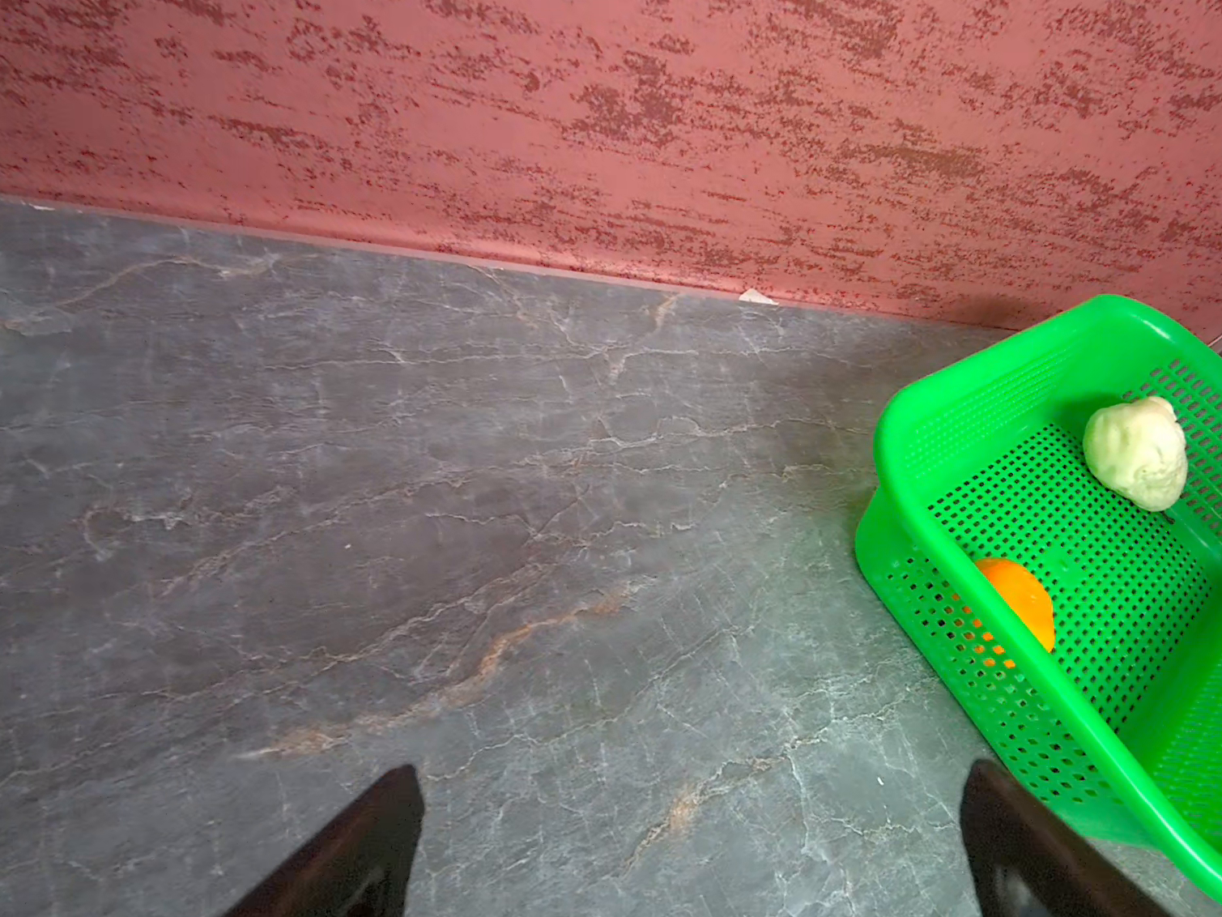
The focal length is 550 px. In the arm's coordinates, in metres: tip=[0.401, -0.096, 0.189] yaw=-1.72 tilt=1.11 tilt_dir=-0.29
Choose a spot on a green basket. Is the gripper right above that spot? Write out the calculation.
Green basket: at (1207, 731)
Going straight down, the gripper lands at: (574, 864)
Error right in the picture ≈ 0.357 m
Error up in the picture ≈ 0.061 m
Picture right, in the arm's axes = (cos(yaw), sin(yaw)) = (cos(-1.72), sin(-1.72)) = (-0.149, -0.989)
Picture up, in the arm's axes = (-sin(yaw), cos(yaw)) = (0.989, -0.149)
Move = error right × picture right + error up × picture up = 0.357 × (-0.149, -0.989) + 0.061 × (0.989, -0.149) = (0.007, -0.362) m
New position = tip + move = (0.401, -0.096) + (0.007, -0.362) = (0.408, -0.458) m
Distance to move = √(0.007² + (-0.362)²) = 0.362 m
Lined up (within 0.02 m)? 0.362 ≥ 0.02, so no
